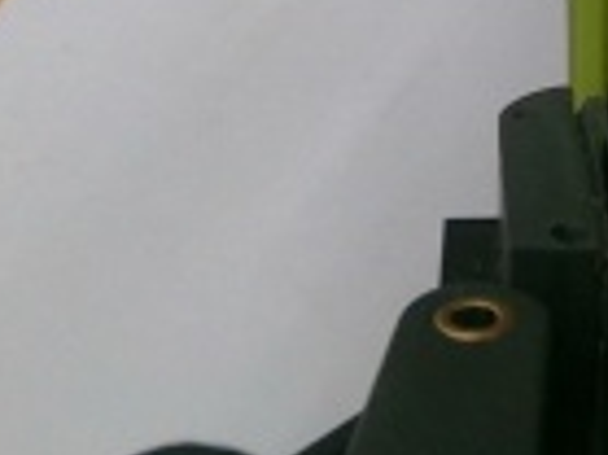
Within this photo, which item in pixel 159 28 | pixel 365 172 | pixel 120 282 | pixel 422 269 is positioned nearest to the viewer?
pixel 422 269

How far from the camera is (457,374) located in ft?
0.217

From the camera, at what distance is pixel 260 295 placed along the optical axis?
285 mm

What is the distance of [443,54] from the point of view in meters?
0.303

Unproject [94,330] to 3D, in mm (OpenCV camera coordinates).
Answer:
(-61, 30, 307)

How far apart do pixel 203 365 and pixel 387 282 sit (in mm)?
57

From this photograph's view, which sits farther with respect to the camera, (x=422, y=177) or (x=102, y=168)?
(x=102, y=168)

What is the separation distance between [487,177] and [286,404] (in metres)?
0.082

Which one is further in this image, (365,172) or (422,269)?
(365,172)

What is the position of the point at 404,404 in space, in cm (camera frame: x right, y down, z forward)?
(0.7, 1.2, 6.4)

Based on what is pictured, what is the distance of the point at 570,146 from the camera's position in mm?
97

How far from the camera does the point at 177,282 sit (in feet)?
0.993

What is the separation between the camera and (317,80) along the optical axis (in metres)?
0.324

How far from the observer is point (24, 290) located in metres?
0.332

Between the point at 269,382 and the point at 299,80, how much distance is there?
10.9cm

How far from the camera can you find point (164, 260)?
31.0 centimetres

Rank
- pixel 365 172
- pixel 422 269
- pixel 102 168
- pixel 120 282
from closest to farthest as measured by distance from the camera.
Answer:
pixel 422 269
pixel 365 172
pixel 120 282
pixel 102 168

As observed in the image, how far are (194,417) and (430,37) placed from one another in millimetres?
138

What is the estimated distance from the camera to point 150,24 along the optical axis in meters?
0.385

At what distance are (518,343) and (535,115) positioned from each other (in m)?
0.050

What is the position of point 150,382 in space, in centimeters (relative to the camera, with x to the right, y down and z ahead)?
(-4.1, 4.3, 28.6)

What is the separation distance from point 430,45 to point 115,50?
0.138 metres
